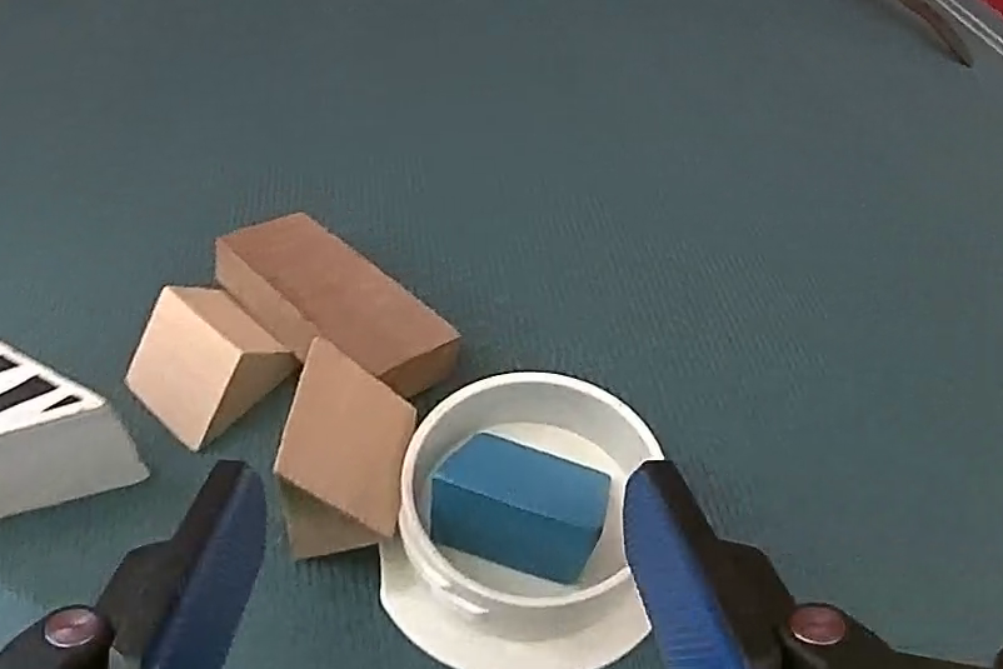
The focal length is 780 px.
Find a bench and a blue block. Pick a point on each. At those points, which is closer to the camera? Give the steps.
Bench: at (573, 96), depth ≈ 26.6 cm
Blue block: at (517, 505), depth ≈ 13.0 cm
Comparison: 13.0 < 26.6
Answer: blue block
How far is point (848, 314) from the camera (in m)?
0.20
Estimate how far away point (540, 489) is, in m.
0.13
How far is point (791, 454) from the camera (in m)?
0.17
